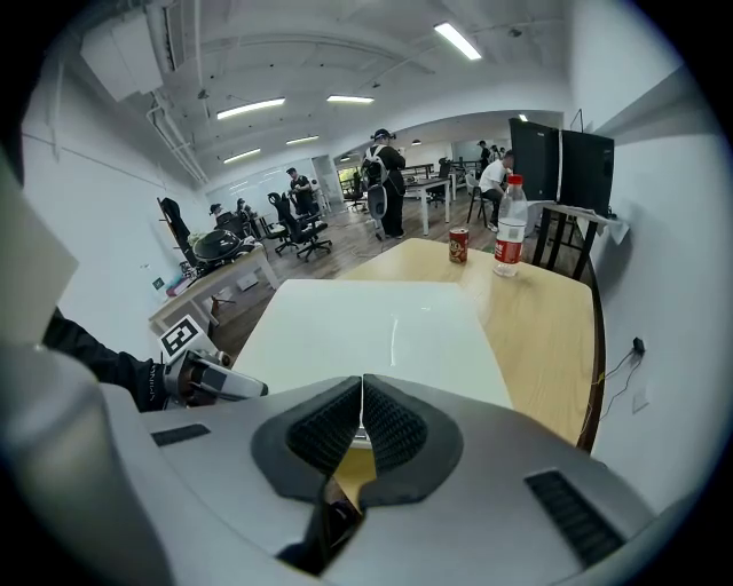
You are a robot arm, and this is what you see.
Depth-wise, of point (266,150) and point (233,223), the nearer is point (233,223).
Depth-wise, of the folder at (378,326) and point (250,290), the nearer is the folder at (378,326).
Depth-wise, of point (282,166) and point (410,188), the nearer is point (410,188).
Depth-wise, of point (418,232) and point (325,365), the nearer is point (325,365).
